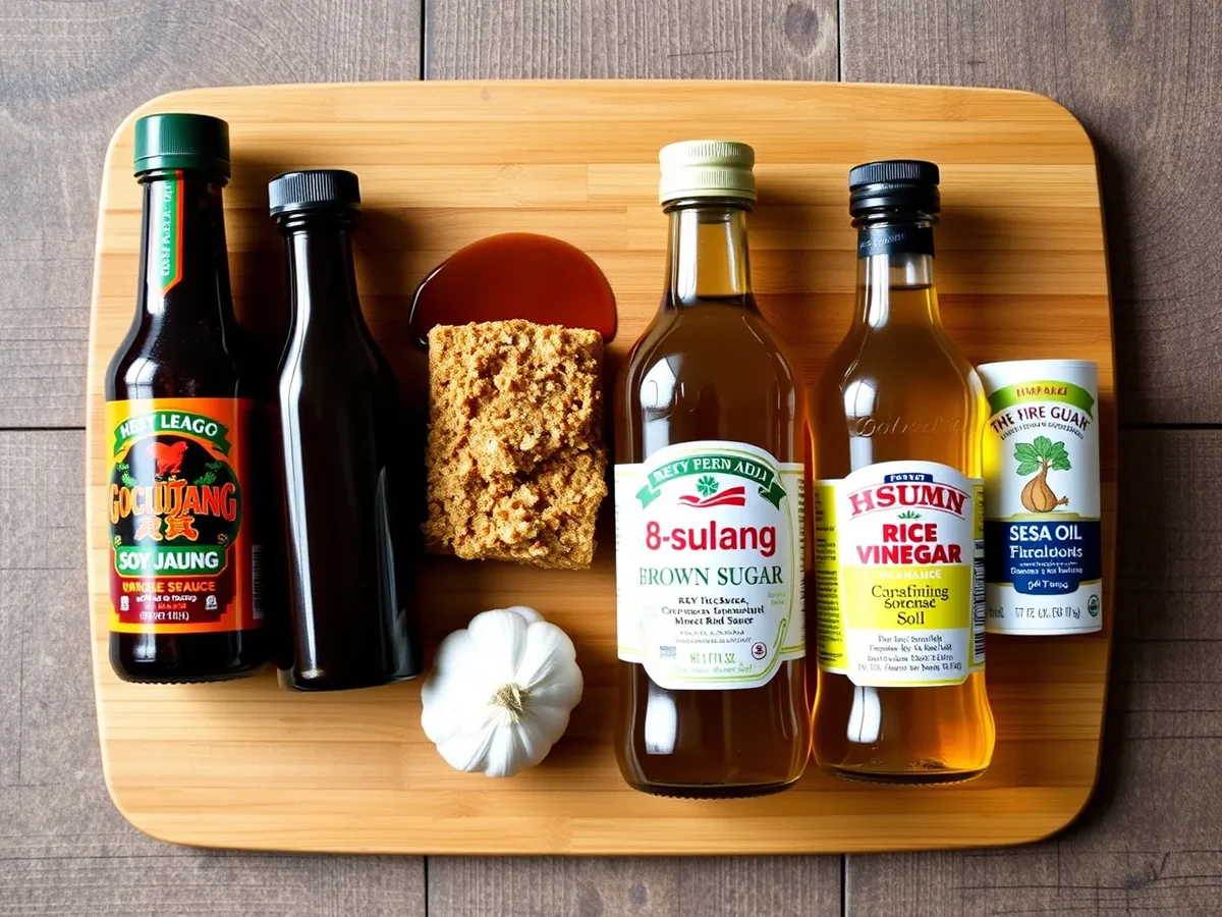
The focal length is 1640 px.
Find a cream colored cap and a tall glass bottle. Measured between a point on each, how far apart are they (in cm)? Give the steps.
Cream colored cap: pixel (707, 170), depth ≈ 58.3 cm
Tall glass bottle: pixel (708, 513), depth ≈ 56.9 cm
Difference across the image ≈ 12.1 cm
Depth difference = 58.3 - 56.9 = 1.4 cm
Distance = √(difference across the image² + depth difference²) = √(12.1² + 1.4²) = 12.2 cm
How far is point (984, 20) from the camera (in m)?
0.643
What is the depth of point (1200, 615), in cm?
63.8
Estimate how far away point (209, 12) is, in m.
0.643
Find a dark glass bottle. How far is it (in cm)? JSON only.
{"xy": [183, 432], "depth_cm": 57.3}
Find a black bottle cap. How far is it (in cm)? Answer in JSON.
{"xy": [314, 191], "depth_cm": 58.7}
